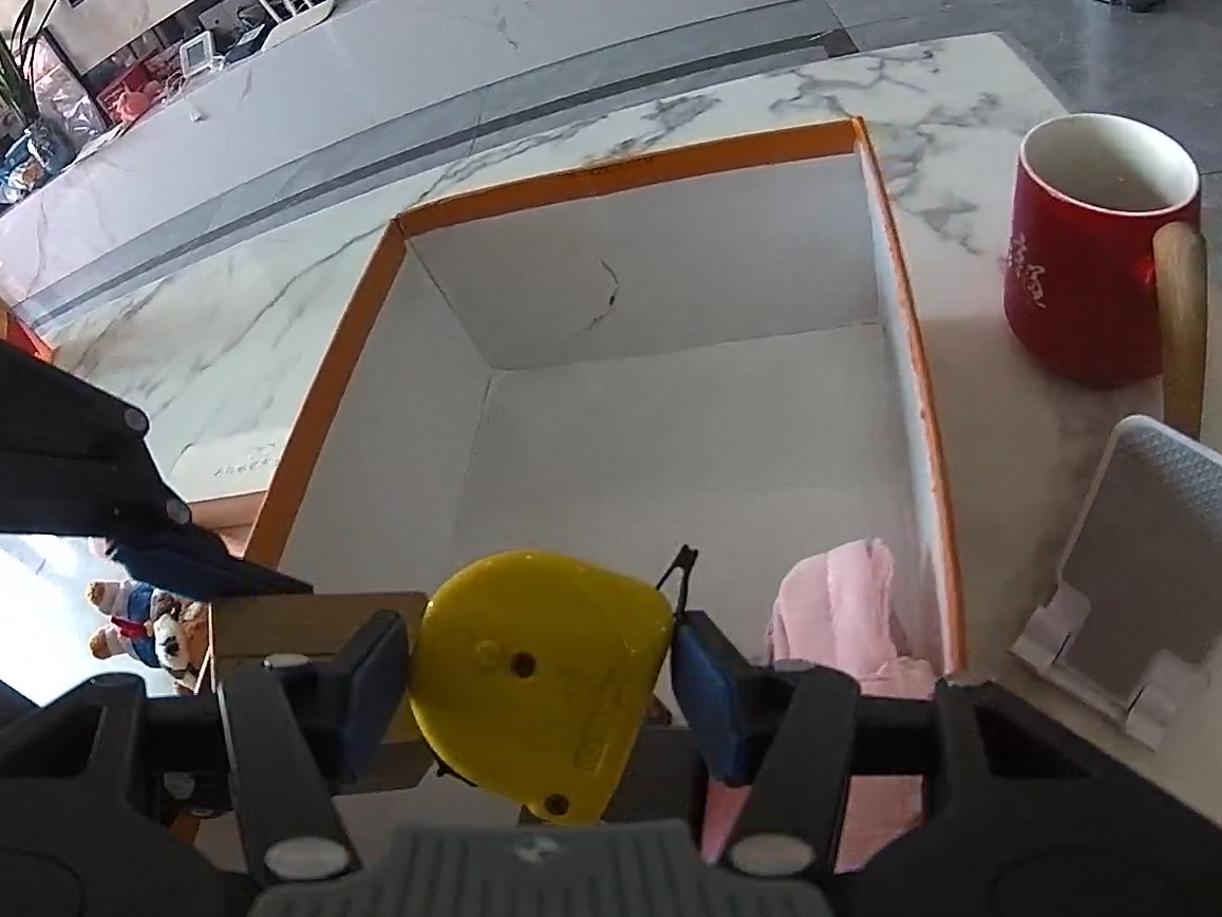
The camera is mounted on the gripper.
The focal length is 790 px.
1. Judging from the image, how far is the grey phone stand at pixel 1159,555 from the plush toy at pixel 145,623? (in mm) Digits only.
453
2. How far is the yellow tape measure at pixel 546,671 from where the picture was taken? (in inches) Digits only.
4.8
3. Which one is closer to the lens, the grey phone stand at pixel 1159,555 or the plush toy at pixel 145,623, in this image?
grey phone stand
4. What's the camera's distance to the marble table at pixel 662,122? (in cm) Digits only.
57.4
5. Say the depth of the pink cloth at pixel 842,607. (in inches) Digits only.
8.1
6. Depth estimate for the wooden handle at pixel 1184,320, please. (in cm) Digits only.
21.6
